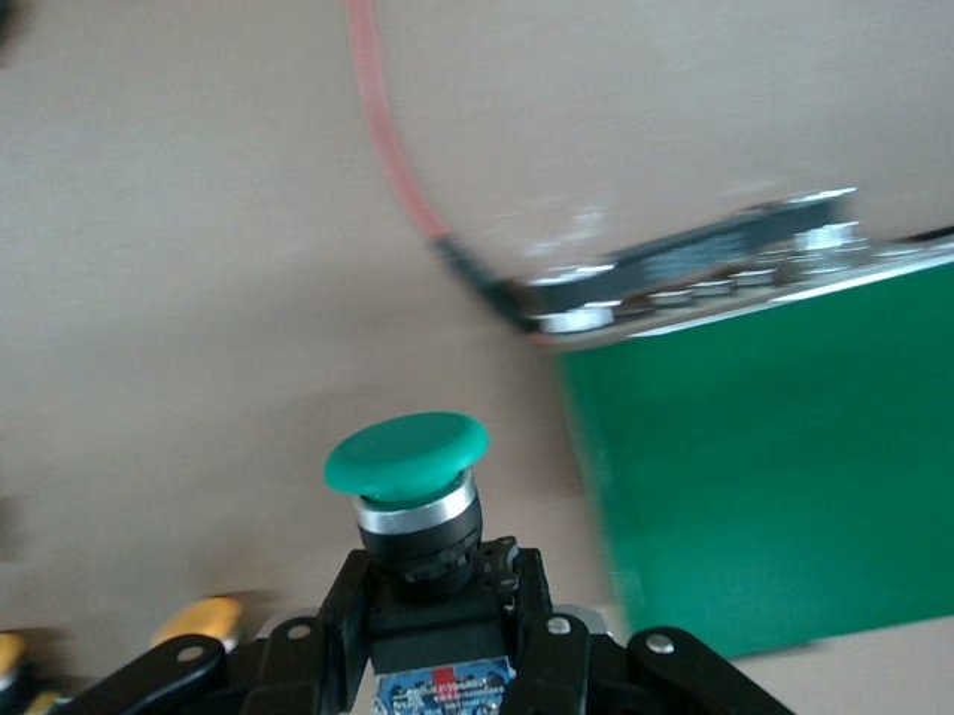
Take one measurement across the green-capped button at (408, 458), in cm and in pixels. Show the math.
True span ≈ 3.8 cm
Edges: (325, 479), (488, 438)
Span in pixels = sqrt((488 - 325)^2 + (479 - 438)^2) = 168 px
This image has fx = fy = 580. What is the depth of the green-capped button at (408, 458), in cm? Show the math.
Distance from the camera = focal length * true span / span in pixels = 580 * 3.8 / 168 = 13.1 cm
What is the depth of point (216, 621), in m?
0.302
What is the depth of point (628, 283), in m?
0.201
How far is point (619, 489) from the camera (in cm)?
22.1
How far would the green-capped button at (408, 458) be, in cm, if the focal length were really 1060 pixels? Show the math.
Distance from the camera = focal length * true span / span in pixels = 1060 * 3.8 / 168 = 24.0 cm
